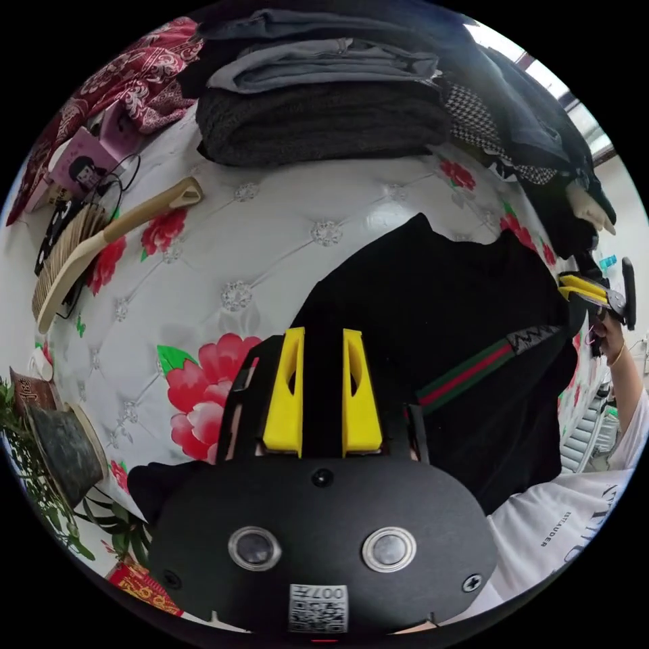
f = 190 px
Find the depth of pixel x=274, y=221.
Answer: Depth: 0.201 meters.
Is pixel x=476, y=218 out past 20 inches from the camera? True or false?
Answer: False.
